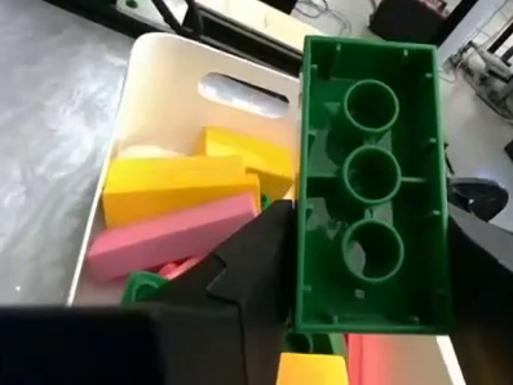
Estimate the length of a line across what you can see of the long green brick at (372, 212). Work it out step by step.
Real span: about 6.8 cm
Endpoints: (372, 41), (372, 332)
Apparent span = 332 - 41 = 291 px
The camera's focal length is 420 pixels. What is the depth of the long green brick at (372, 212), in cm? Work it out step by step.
Distance = focal length * real span / apparent span = 420 * 6.8 / 291 = 9.8 cm
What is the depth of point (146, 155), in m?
0.259
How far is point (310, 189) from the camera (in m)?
0.099
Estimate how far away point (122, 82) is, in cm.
30.4
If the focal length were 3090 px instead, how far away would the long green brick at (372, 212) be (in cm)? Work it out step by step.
Distance = focal length * real span / apparent span = 3090 * 6.8 / 291 = 72.2 cm
